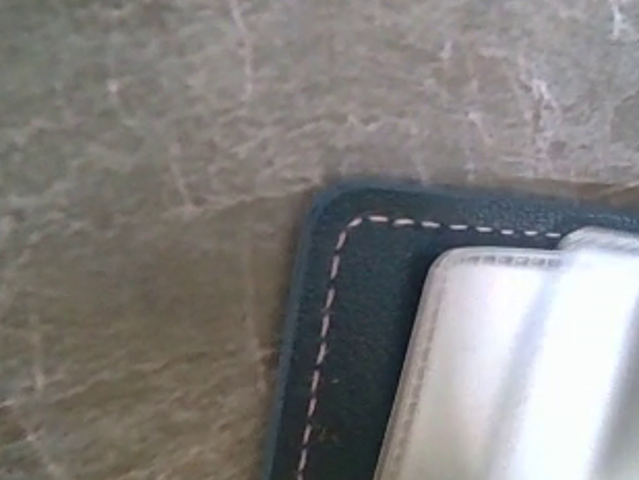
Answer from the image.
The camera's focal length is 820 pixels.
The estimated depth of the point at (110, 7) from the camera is 2.7 inches.
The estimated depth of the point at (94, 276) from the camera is 2.9 inches.
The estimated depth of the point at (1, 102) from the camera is 2.7 inches.
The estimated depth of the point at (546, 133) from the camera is 3.3 inches.
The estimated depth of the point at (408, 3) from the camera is 3.0 inches.
